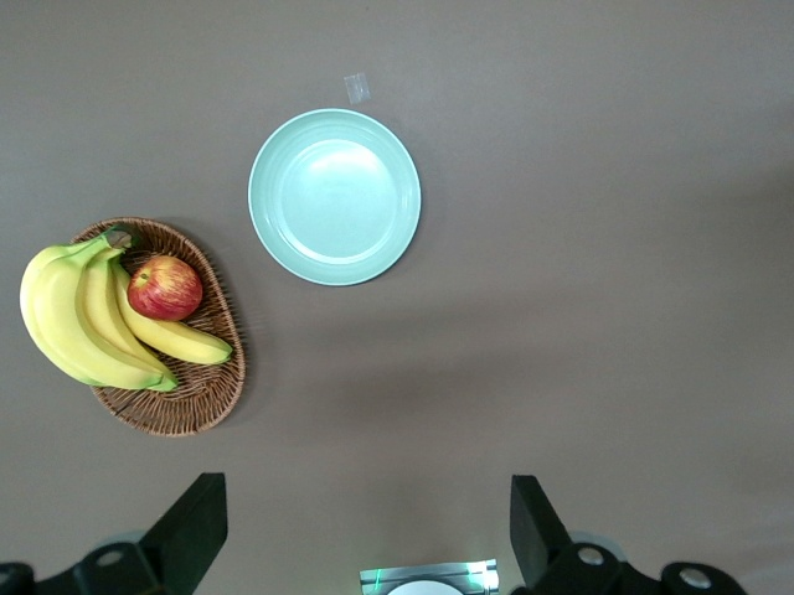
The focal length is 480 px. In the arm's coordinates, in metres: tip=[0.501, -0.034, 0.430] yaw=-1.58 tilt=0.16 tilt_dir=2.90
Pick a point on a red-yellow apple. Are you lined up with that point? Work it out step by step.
Red-yellow apple: at (164, 291)
Going straight down, the gripper lands at: (405, 268)
Offset right in the picture: about -0.261 m
Offset up in the picture: about -0.009 m
Picture right, in the arm's axes = (cos(yaw), sin(yaw)) = (cos(-1.58), sin(-1.58)) = (-0.009, -1.000)
Picture up, in the arm's axes = (-sin(yaw), cos(yaw)) = (1.000, -0.009)
Move = offset right * picture right + offset up * picture up = -0.261 * (-0.009, -1.000) + (-0.009) * (1.000, -0.009) = (-0.007, 0.261) m
Target = tip + move = (0.501, -0.034) + (-0.007, 0.261) = (0.494, 0.227) m
Distance to move = sqrt((-0.007)^2 + 0.261^2) = 0.261 m
Lined up (within 0.02 m)? 0.261 >= 0.02, so no
